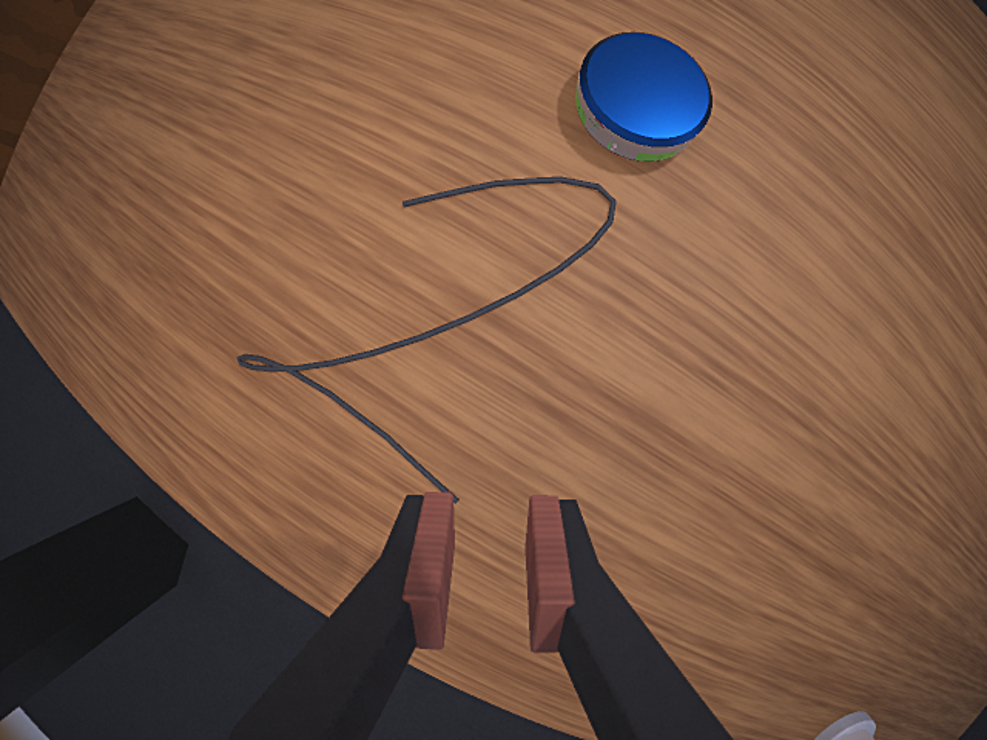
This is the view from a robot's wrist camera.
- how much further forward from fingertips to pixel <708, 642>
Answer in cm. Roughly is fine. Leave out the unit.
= 11
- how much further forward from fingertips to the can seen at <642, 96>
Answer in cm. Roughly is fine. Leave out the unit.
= 20
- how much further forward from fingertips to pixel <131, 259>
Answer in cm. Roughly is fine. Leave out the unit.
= 23
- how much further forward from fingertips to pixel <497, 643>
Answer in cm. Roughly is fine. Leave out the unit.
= 12
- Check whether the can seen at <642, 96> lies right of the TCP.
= yes
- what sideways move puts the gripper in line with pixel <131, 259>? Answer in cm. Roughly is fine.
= 31 to the left
